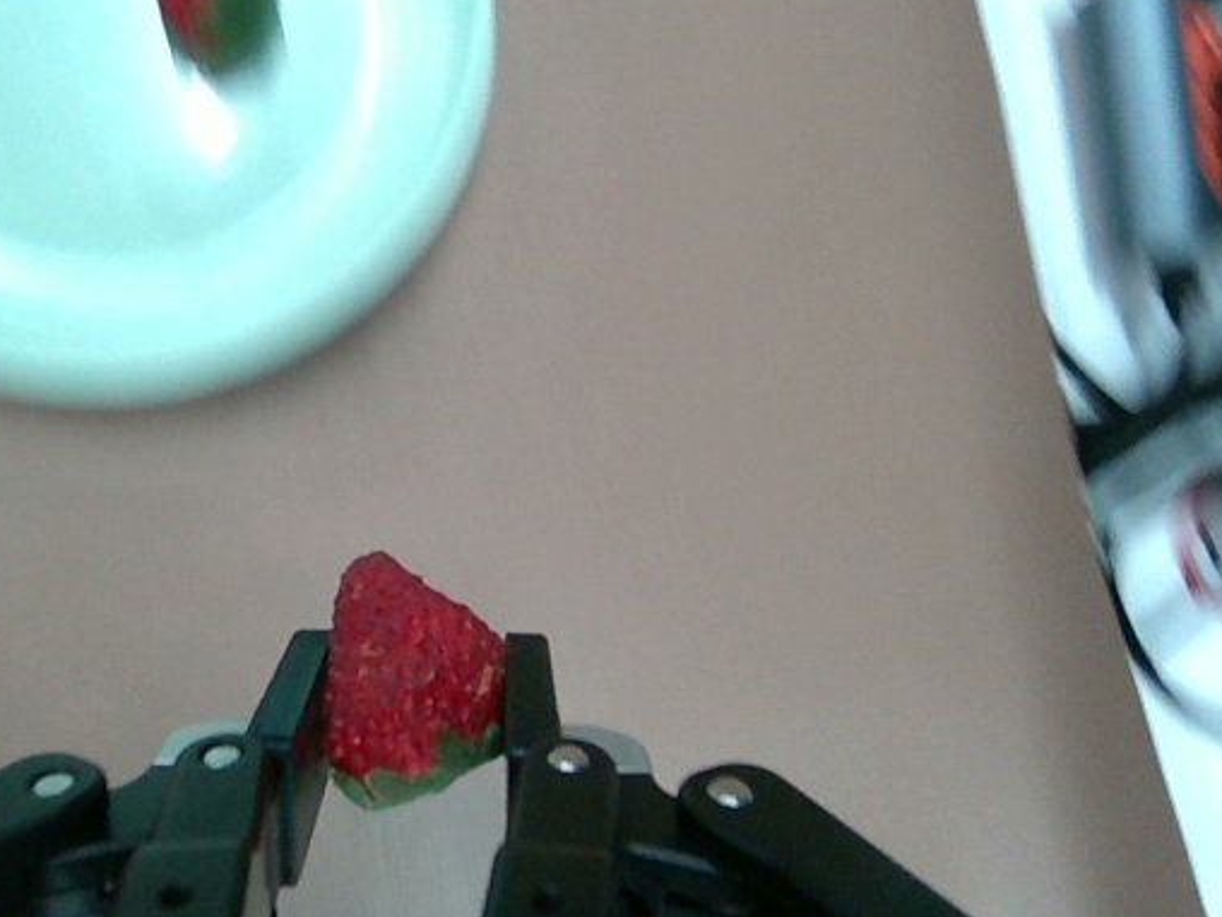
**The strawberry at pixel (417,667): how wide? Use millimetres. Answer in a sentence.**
I'd estimate 26 mm.

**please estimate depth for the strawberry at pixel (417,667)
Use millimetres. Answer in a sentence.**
It's roughly 136 mm from the lens.

